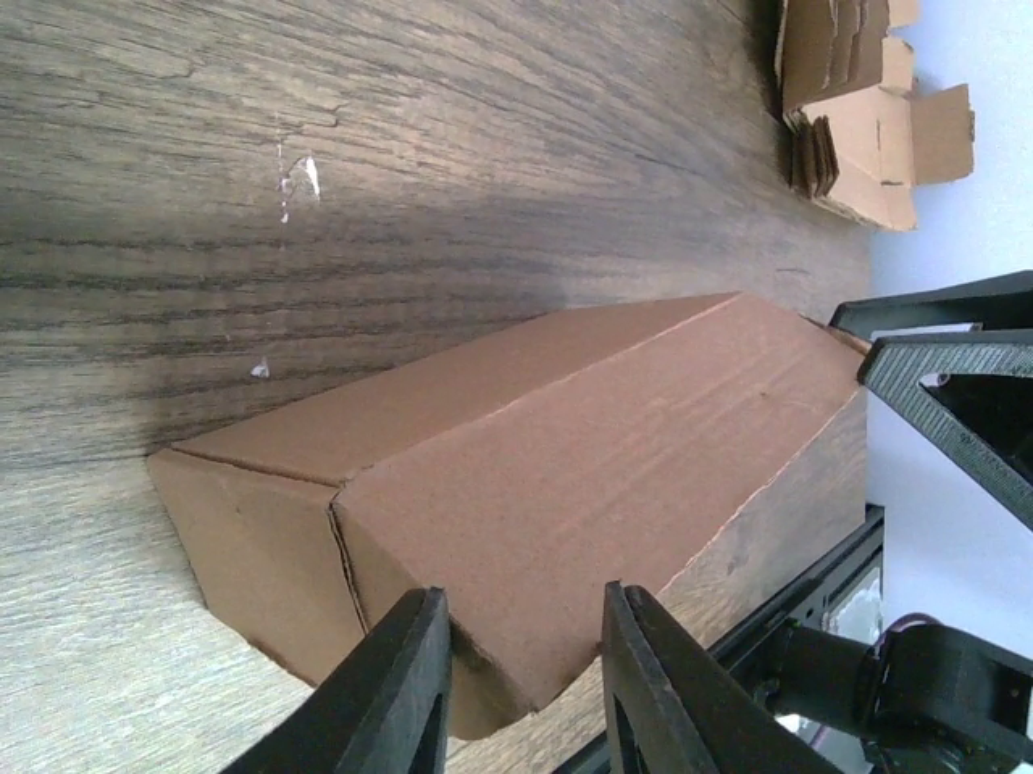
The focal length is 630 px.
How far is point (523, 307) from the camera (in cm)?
27.3
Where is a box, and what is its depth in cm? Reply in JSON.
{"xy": [575, 450], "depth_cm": 13.3}
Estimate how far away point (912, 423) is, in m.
0.19
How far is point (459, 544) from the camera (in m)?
0.10
